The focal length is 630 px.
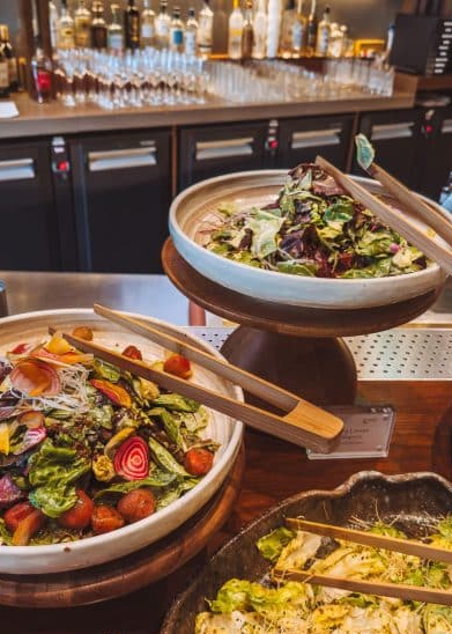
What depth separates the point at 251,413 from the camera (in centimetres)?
78

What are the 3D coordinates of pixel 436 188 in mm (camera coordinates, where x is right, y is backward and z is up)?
(1607, -4919, 981)

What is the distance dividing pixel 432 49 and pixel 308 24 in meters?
0.95

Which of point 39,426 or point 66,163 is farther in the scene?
point 66,163

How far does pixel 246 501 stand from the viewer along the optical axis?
1.03 meters

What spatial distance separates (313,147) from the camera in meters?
4.10

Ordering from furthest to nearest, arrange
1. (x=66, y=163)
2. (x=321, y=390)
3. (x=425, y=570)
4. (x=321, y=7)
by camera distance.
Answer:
(x=321, y=7) > (x=66, y=163) > (x=321, y=390) > (x=425, y=570)

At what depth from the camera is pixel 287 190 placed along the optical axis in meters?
1.22

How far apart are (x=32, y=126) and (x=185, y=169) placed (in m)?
0.89

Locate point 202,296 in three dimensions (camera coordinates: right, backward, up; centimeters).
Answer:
(-4, -100, 3)

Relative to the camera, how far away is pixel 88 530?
759 millimetres

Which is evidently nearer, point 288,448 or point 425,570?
point 425,570

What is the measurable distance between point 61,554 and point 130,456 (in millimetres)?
194

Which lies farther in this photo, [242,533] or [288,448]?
[288,448]

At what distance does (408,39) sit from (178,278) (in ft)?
14.4

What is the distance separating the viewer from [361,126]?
4232 millimetres

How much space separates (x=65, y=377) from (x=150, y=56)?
3.45 meters

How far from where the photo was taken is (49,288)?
1.82 meters

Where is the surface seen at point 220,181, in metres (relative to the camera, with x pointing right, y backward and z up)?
(-0.01, -1.33, 0.28)

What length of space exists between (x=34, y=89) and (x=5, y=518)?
353 centimetres

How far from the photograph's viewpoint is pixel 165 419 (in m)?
0.92

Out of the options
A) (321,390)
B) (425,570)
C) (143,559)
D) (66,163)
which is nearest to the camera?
(143,559)

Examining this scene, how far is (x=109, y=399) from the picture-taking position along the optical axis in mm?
908
